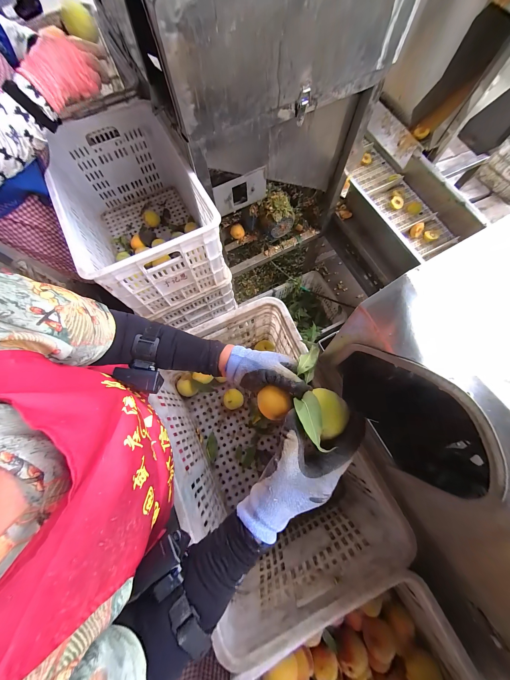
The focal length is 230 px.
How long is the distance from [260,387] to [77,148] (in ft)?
3.074

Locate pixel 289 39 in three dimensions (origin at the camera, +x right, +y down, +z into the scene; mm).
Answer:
(73, -634, 486)

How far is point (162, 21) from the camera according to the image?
0.371m

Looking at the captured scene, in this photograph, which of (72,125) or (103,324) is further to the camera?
(72,125)

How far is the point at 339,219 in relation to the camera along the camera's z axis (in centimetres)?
116.9

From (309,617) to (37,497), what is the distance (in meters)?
0.444

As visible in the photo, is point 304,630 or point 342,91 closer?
point 304,630

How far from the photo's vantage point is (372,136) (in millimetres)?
1259

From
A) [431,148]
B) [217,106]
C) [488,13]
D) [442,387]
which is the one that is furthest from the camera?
[431,148]

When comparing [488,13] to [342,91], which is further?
[488,13]

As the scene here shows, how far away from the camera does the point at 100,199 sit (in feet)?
2.820

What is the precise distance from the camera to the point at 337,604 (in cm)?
36.3

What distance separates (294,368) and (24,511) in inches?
11.87

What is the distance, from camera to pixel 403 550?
0.390m

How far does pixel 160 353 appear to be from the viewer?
359mm

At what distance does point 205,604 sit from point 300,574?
0.300 metres

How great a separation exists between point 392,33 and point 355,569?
3.849ft

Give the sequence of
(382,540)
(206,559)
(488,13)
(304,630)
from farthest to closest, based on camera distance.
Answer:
(488,13)
(382,540)
(304,630)
(206,559)

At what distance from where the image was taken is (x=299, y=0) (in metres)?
0.446

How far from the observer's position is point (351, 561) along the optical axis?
423 mm

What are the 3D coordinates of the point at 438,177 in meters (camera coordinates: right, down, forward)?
(0.853, -0.753, 1.071)

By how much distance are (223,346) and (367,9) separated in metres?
0.815

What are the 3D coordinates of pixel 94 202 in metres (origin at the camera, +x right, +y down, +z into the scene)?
(-0.593, -0.509, 0.853)
